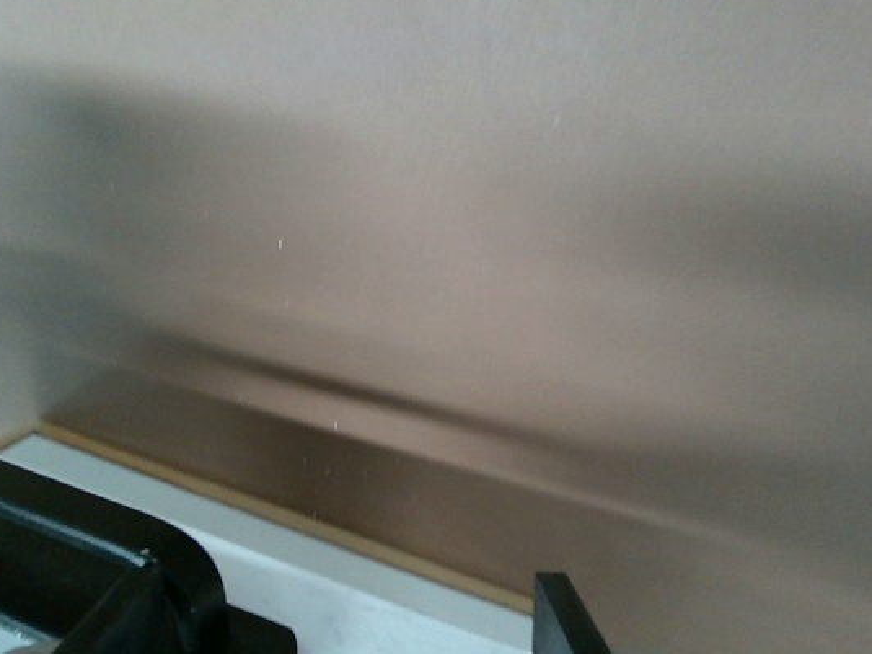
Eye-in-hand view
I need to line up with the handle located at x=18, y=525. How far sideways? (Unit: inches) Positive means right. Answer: -4.7
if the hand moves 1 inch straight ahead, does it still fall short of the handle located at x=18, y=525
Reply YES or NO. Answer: YES.
